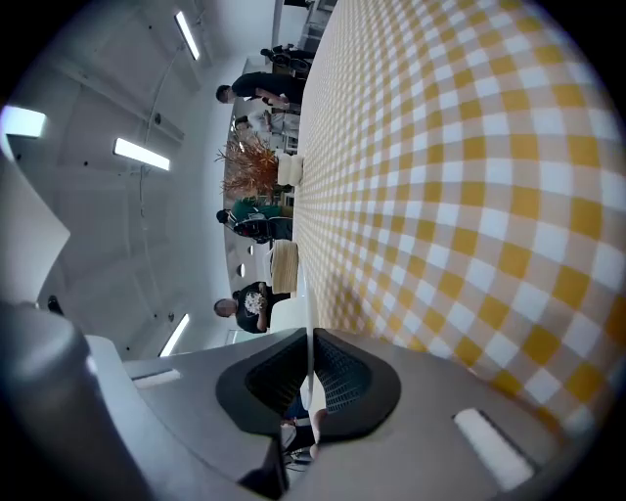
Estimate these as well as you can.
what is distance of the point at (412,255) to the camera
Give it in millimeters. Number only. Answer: 74
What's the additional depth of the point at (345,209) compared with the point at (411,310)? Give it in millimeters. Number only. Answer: 87
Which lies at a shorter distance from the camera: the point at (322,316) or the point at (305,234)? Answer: point at (322,316)
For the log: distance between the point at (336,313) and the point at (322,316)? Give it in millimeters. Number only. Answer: 62
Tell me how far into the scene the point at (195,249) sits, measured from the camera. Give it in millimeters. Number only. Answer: 3044
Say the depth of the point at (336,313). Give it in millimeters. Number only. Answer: 173
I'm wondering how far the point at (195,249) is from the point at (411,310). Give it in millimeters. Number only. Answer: 4191
